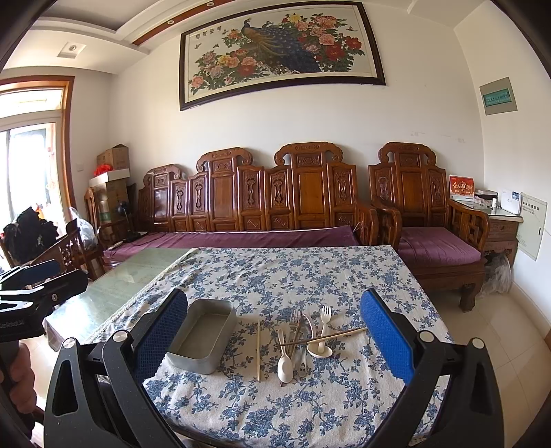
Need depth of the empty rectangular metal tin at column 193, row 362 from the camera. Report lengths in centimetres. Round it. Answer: 34 cm.
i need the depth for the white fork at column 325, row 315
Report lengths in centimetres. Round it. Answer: 52 cm.
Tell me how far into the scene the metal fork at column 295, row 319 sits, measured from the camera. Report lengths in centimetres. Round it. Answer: 52 cm.
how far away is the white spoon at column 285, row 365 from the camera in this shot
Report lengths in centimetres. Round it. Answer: 36 cm.
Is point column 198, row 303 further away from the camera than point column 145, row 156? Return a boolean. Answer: False
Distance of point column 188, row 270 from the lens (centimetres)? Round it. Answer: 84 cm.
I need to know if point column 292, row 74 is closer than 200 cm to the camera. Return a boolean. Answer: True
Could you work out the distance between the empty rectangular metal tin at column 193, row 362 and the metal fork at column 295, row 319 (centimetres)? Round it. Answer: 28 cm.
